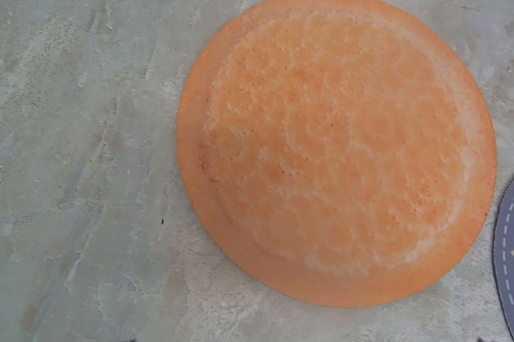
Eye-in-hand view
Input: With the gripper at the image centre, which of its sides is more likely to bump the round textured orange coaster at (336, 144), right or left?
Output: right
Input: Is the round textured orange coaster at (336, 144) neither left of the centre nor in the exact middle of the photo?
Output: yes
